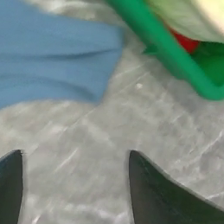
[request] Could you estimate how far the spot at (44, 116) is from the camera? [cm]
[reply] 28.9
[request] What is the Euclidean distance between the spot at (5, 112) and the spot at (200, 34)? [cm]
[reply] 16.8
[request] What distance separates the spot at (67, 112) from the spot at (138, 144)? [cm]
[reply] 7.6
